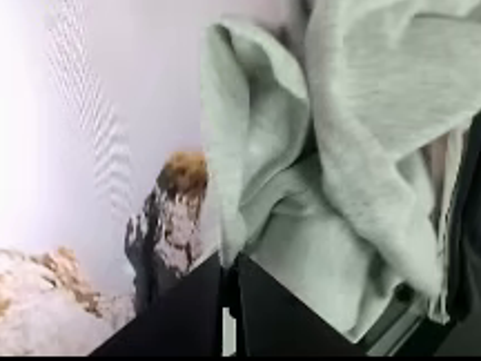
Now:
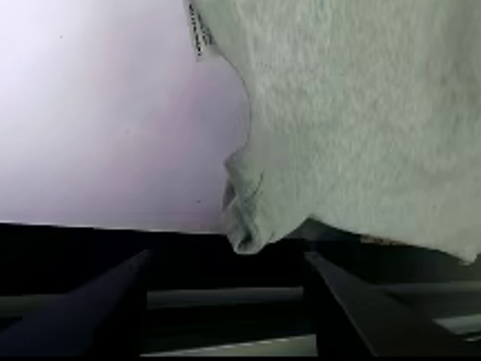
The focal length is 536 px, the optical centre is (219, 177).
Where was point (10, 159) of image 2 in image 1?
out of view
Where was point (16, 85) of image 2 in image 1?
out of view
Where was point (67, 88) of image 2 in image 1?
out of view
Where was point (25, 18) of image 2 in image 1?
out of view
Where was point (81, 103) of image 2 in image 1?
out of view
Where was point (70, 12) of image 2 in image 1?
out of view
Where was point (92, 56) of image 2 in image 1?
out of view
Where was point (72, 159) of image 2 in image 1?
out of view
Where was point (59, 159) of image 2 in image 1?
out of view
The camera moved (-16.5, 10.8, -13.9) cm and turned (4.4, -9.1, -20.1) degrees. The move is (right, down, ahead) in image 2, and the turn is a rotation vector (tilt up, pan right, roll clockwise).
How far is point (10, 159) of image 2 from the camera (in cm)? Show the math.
Match in image 1: out of view, so can't triangulate
Estimated depth: about 24.5 cm
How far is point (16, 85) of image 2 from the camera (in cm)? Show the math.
Match in image 1: out of view, so can't triangulate
Estimated depth: about 23.4 cm
